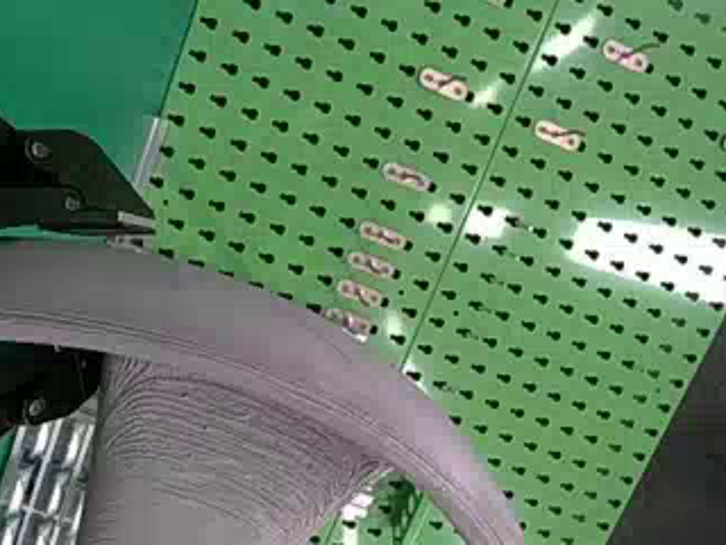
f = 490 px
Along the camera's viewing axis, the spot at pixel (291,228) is 77.1 cm out.
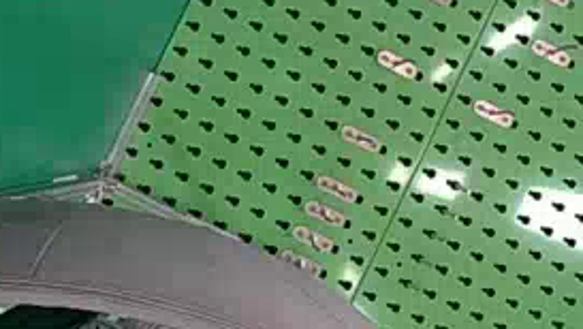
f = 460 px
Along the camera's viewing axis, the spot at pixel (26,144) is 55.9 cm out.
